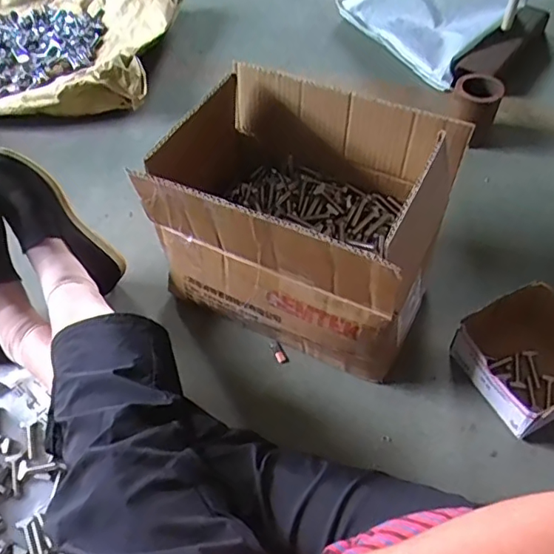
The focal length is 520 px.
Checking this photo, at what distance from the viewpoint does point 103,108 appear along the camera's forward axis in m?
1.029

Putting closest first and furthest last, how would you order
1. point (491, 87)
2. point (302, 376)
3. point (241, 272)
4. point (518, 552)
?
point (518, 552) → point (241, 272) → point (302, 376) → point (491, 87)

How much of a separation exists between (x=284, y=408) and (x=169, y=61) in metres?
0.825

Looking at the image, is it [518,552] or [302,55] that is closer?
[518,552]

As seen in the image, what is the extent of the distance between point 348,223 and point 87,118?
0.649 m

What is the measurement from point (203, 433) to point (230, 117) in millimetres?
445

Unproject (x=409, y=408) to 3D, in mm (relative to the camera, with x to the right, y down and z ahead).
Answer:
(175, 174, 692)

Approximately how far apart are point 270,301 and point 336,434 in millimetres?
198

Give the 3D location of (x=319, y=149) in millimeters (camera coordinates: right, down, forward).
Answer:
(60, -180, 741)

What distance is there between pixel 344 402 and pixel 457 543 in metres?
0.409

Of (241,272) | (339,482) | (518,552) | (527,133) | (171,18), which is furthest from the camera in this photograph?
(171,18)

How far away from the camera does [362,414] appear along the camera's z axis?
2.273ft

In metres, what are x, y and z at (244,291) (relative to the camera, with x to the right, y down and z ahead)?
(-0.042, 0.018, 0.679)

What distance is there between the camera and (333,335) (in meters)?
0.655

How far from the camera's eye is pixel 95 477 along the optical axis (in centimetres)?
41.5

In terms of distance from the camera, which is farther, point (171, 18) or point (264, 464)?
point (171, 18)

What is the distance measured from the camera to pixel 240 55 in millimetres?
1249

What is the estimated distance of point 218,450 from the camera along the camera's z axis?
494mm

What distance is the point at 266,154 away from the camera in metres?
0.790

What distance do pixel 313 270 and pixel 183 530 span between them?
28.8 centimetres

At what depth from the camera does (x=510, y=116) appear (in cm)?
94.5

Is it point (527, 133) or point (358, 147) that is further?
point (527, 133)

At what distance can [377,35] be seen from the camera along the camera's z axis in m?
1.092
